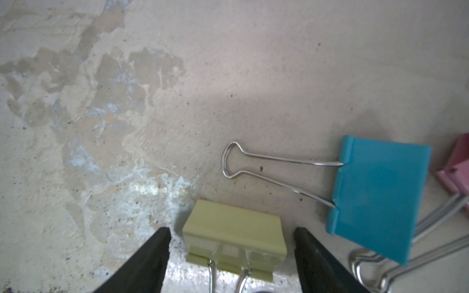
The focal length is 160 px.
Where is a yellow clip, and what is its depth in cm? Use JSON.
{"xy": [236, 220], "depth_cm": 9.1}
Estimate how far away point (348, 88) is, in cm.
9.7
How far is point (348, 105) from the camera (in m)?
0.097
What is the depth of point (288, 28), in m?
0.100
